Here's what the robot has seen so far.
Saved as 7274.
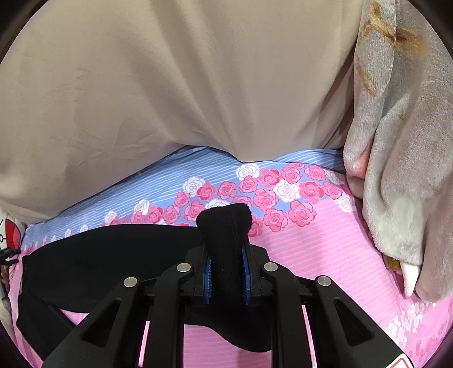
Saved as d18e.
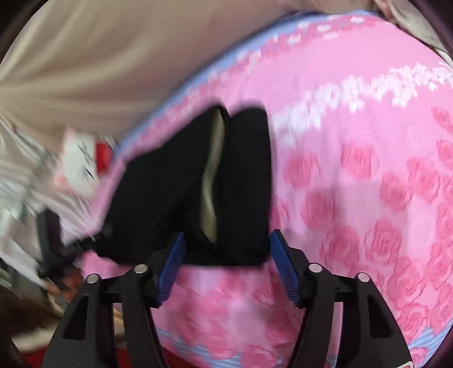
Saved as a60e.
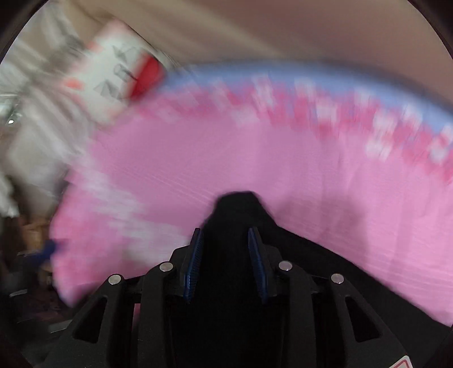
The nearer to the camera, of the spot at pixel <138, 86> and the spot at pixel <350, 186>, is the spot at pixel <350, 186>.
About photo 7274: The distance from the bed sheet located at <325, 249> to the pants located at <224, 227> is 14.7 cm.
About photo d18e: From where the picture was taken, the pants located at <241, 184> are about 16.6 cm away.
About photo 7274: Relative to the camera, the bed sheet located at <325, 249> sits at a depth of 17.8 cm.
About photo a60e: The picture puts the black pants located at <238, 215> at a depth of 15.2 cm.
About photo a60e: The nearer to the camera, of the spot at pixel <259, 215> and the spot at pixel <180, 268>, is the spot at pixel <180, 268>.
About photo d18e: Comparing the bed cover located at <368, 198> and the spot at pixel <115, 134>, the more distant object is the spot at pixel <115, 134>.
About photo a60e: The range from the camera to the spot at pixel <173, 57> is 42.2 cm.
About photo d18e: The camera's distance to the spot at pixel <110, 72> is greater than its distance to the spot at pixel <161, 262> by 26.5 cm.
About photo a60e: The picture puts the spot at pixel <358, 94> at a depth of 20.3 cm.
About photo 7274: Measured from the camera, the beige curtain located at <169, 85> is 17.5 cm away.
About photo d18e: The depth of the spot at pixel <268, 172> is 16.2 cm.
